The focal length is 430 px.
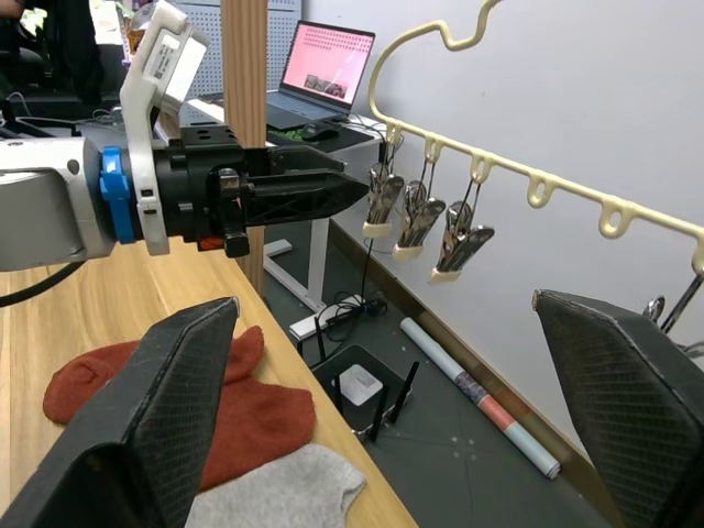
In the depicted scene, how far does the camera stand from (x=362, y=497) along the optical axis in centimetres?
33.3

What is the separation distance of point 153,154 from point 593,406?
0.685ft

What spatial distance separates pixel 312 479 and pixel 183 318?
0.30 m

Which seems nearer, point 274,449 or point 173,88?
point 173,88

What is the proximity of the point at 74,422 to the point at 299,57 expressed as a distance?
1.56m

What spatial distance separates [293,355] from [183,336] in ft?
1.20

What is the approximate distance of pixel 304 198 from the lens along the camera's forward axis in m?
0.24

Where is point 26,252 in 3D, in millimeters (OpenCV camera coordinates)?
(-144, -3, 188)

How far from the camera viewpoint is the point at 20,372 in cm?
37.1

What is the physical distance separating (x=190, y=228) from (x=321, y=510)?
0.757ft

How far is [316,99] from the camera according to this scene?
1404 mm

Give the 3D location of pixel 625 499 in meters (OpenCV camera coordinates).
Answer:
(0.046, 0.040, 0.072)

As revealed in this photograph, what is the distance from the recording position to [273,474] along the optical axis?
13.12 inches

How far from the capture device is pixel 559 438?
109.5cm

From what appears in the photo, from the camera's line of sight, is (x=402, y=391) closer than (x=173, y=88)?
No

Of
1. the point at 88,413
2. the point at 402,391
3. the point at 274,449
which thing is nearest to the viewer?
the point at 88,413

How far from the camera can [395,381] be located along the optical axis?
121.2 centimetres

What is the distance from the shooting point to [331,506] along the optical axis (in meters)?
0.32

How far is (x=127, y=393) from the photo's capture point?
0.211 ft

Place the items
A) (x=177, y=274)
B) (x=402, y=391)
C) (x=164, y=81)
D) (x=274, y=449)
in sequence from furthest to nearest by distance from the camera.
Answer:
1. (x=402, y=391)
2. (x=177, y=274)
3. (x=274, y=449)
4. (x=164, y=81)

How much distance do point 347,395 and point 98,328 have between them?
31.98 inches

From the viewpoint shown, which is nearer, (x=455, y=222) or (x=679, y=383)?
(x=679, y=383)

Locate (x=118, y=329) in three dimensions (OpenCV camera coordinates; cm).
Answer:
(-23.5, 6.9, 42.7)
